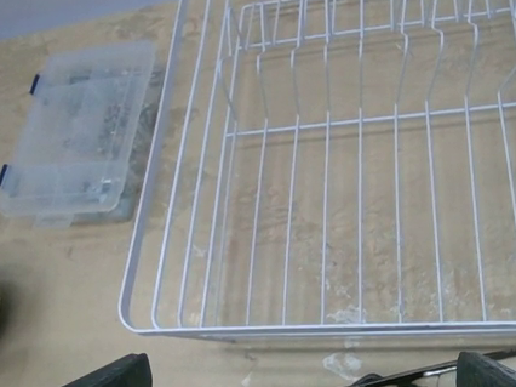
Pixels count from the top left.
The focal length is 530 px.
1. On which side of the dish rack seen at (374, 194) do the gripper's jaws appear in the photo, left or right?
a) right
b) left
b)
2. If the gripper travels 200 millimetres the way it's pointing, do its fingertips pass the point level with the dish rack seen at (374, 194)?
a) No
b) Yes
a)
